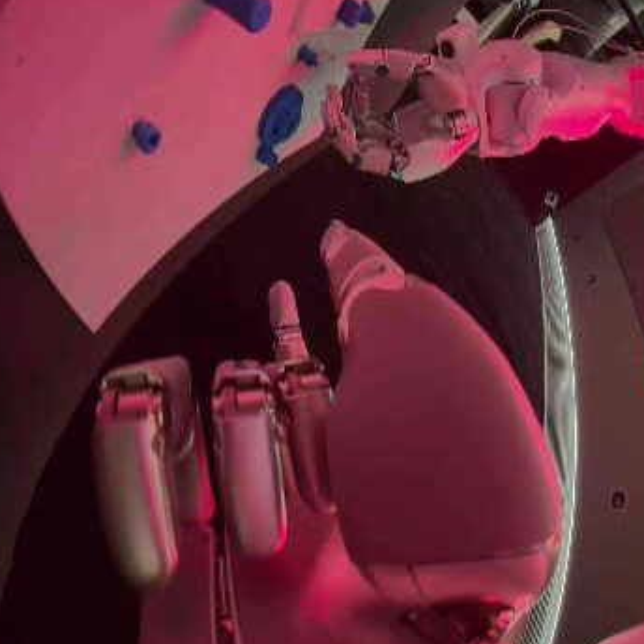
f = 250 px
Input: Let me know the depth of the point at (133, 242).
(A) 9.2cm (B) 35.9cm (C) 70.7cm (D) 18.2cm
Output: D
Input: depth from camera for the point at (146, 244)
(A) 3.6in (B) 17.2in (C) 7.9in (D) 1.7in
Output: C
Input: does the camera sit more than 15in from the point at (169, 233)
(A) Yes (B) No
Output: B
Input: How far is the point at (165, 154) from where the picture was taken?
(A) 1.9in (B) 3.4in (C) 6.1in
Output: C
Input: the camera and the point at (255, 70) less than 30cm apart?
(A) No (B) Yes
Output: B
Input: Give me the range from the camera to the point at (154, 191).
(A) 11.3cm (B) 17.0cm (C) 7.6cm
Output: B
